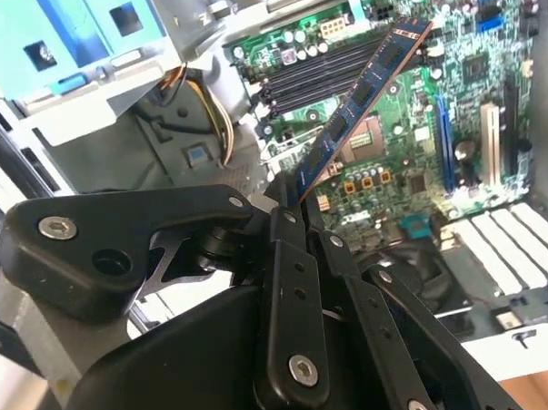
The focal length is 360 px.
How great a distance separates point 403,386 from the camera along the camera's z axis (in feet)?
0.220

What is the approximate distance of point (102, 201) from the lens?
0.267ft

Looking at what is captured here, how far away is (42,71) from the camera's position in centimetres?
16.3

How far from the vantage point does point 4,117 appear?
17.6cm

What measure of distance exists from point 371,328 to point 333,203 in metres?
0.307

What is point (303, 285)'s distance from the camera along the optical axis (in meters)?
0.085

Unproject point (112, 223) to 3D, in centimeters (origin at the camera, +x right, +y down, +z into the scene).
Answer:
(-3.5, 0.4, 7.8)

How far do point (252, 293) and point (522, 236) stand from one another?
36.1 centimetres

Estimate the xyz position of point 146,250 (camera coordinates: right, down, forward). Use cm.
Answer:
(-2.7, 1.0, 7.6)

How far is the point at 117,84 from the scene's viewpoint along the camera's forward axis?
0.562ft

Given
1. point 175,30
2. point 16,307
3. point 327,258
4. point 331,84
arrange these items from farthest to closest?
1. point 331,84
2. point 175,30
3. point 327,258
4. point 16,307

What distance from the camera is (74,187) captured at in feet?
0.661

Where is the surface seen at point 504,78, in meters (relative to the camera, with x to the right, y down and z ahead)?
(0.207, -0.114, 0.315)

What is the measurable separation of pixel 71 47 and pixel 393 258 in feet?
0.963

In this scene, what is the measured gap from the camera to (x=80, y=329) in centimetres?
6.5

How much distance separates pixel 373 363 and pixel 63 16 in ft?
0.594

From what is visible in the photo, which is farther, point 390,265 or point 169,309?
point 390,265

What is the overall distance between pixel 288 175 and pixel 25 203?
0.328 feet

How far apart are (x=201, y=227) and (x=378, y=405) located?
0.062m

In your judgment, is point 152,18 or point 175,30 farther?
point 175,30

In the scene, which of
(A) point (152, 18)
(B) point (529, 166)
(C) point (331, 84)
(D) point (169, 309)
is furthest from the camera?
(B) point (529, 166)

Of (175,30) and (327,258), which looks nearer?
(327,258)

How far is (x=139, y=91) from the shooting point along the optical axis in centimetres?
22.0
